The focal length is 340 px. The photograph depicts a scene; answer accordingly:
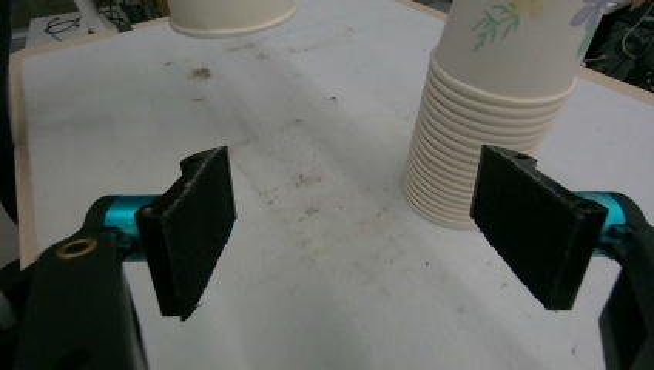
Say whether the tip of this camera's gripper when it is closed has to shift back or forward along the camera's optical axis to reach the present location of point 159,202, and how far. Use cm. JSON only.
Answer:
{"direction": "back", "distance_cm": 3.5}

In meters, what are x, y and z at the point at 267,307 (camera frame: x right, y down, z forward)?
(-0.032, 0.068, 0.186)

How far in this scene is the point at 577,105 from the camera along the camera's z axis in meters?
0.32

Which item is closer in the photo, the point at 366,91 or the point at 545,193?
the point at 545,193

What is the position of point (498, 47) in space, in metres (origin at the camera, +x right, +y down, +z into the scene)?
(0.074, -0.059, 0.142)

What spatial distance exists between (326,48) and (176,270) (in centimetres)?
38.4

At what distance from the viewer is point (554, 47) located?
138 mm

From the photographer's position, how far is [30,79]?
14.28 inches

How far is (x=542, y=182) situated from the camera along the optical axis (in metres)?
0.08

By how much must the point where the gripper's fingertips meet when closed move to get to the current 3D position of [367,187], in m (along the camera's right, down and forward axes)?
(0.022, -0.007, 0.135)

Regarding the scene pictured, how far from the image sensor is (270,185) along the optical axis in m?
0.25

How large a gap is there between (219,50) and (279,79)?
0.352 feet

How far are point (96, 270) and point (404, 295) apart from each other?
0.16m

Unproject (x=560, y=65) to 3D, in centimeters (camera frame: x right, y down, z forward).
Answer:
(10.2, -5.2, 14.4)

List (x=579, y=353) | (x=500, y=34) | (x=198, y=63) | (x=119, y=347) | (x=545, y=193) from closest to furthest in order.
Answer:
1. (x=119, y=347)
2. (x=545, y=193)
3. (x=500, y=34)
4. (x=579, y=353)
5. (x=198, y=63)

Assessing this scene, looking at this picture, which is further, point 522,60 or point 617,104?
point 617,104

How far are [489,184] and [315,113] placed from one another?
230 mm

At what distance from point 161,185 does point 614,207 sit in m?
0.26

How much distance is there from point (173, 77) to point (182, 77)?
0.033 ft

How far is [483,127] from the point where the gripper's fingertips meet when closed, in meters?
0.10

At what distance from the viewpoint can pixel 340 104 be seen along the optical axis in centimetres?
32.5

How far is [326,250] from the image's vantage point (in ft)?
0.69

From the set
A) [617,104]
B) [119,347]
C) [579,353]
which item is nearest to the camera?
[119,347]

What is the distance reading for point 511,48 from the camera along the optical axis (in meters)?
0.14

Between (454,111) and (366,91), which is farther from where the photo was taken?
(366,91)

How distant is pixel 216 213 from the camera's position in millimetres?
101

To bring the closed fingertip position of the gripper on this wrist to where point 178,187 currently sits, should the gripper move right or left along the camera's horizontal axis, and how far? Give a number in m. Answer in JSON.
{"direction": "left", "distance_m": 0.047}
